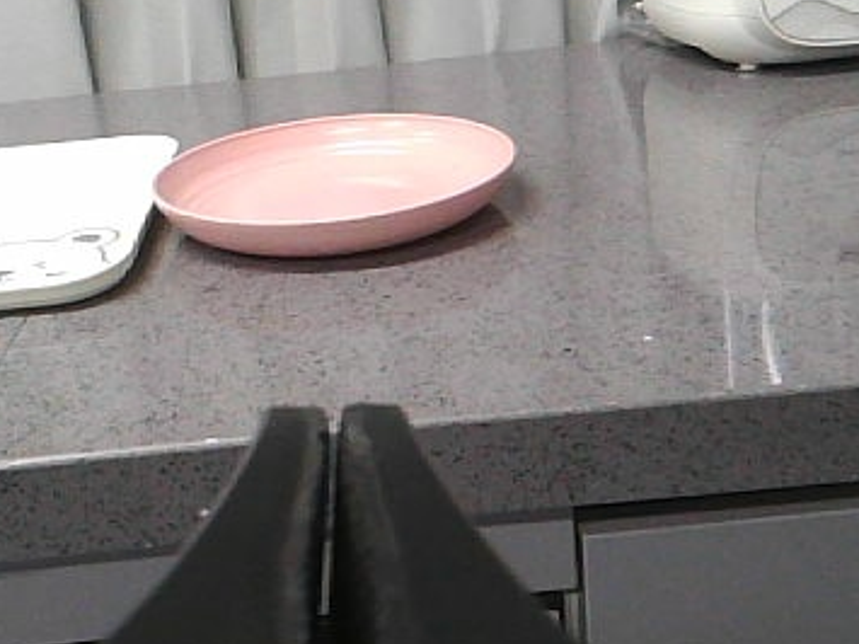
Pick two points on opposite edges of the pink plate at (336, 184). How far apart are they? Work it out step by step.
Real size ≈ 18.8 cm
Endpoints: (159, 204), (510, 165)
Size in pixels = √((510 - 159)² + (204 - 165)²) = 353 px
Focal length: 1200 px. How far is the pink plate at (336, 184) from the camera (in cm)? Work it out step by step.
Distance from the camera = focal length · real size / size in pixels = 1200 · 18.8 / 353 = 63.9 cm
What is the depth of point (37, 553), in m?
0.439
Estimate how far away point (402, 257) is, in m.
0.580
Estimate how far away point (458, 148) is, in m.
0.685
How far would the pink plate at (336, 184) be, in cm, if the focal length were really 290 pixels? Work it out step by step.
Distance from the camera = focal length · real size / size in pixels = 290 · 18.8 / 353 = 15.4 cm
